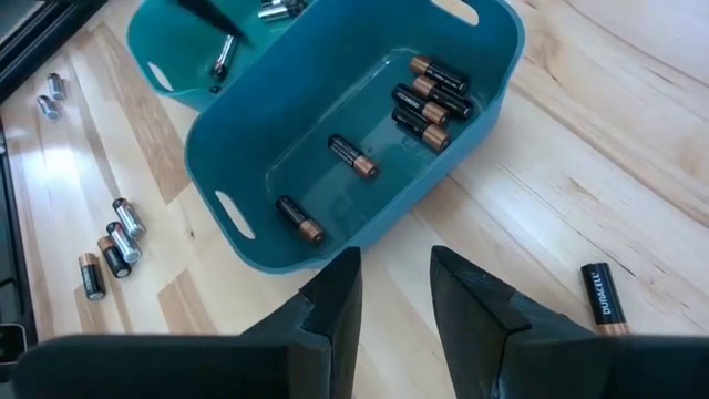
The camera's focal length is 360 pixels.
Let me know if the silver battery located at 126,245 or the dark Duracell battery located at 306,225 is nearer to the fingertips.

dark Duracell battery

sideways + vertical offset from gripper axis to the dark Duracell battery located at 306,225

left by 5.1 cm, then down by 5.4 cm

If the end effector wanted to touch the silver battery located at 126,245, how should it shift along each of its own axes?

left by 23.1 cm, then down by 9.9 cm, then forward by 20.5 cm

